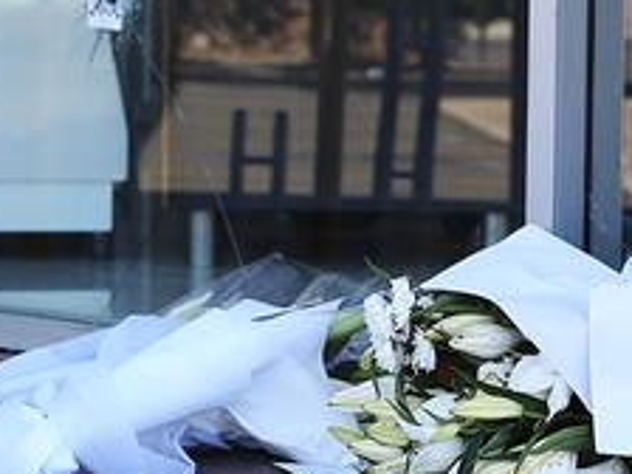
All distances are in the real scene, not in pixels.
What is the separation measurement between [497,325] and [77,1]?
2.58 m

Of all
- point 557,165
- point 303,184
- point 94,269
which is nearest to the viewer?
point 557,165

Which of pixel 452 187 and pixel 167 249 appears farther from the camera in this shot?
pixel 452 187

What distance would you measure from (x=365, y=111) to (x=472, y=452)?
14.4ft

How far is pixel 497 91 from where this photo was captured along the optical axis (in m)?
9.44

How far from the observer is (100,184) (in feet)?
23.4

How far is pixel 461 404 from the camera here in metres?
4.56

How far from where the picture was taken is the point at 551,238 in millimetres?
5062

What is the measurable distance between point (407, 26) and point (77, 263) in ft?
9.38

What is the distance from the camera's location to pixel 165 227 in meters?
7.22

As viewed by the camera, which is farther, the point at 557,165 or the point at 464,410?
the point at 557,165

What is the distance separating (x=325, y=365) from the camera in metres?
5.20

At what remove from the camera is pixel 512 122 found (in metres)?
8.88

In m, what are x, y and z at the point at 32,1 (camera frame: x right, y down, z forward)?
(-0.82, -0.68, 7.03)

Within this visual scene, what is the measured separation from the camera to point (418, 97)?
8.85 m

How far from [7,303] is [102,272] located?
0.34m

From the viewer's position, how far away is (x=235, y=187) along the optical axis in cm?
794

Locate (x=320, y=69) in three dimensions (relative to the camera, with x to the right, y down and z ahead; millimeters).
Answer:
(15, -628, 9006)

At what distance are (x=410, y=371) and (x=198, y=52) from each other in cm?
410

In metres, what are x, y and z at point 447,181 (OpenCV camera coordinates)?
(0.46, -0.19, 8.43)

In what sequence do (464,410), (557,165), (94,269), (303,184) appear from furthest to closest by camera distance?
(303,184) → (94,269) → (557,165) → (464,410)

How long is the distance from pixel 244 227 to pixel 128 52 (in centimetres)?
73

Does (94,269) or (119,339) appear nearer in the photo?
(119,339)
